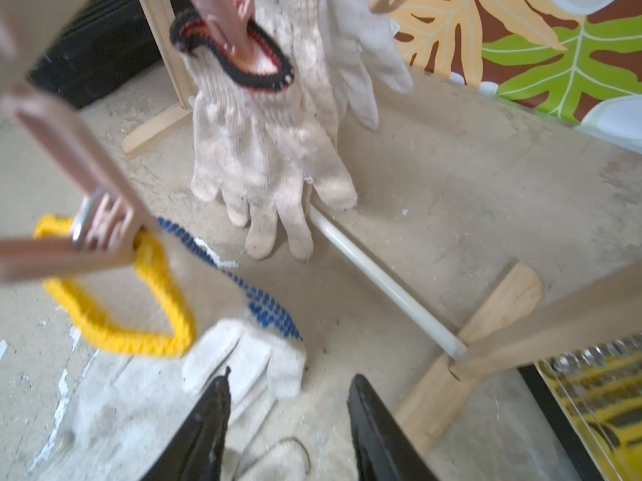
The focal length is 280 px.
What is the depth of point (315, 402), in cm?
22.8
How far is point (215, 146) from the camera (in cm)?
20.9
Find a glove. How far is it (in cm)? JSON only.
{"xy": [264, 148], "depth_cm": 19.2}
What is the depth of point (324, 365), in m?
0.24
